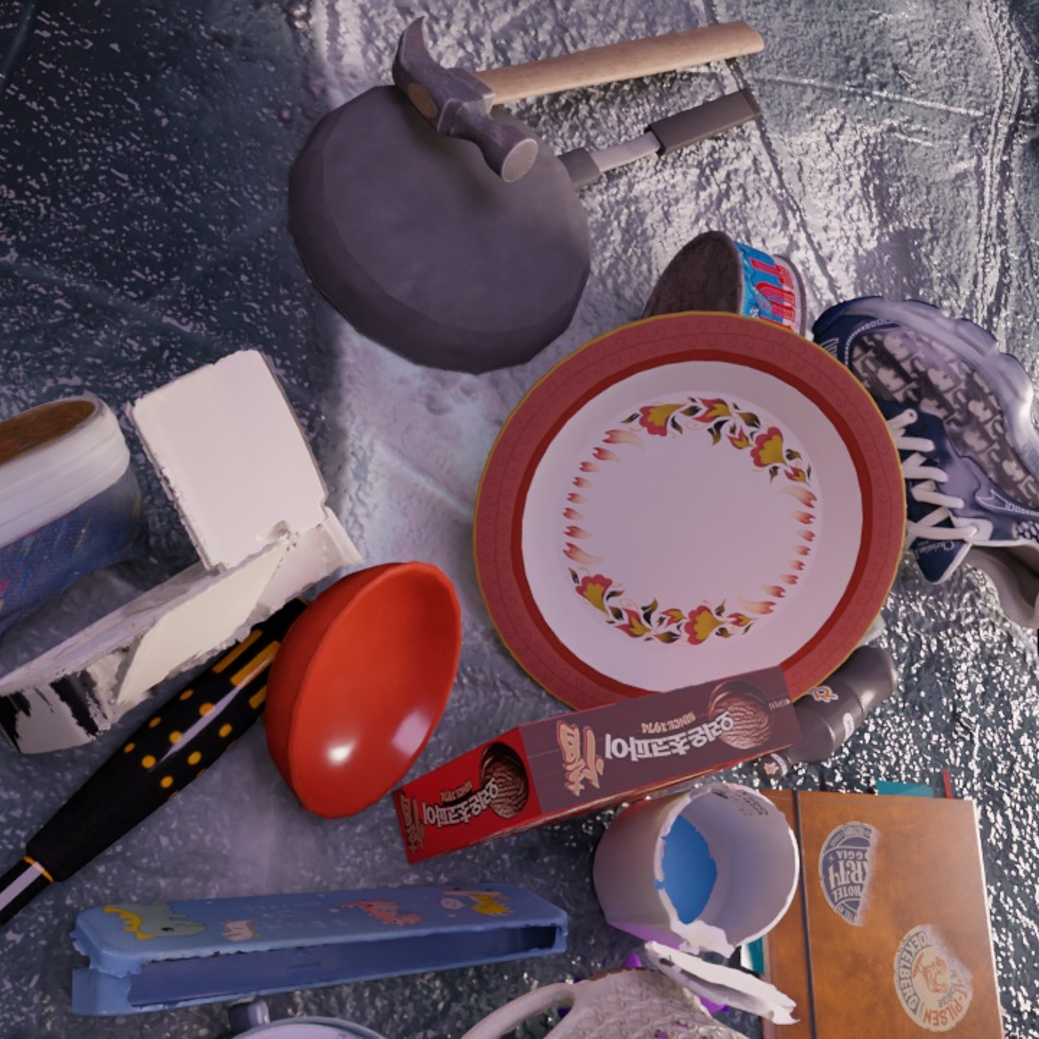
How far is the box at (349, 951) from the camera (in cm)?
56.3
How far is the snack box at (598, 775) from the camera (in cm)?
61.4
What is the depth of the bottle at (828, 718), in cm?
76.8
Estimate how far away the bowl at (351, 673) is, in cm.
60.5
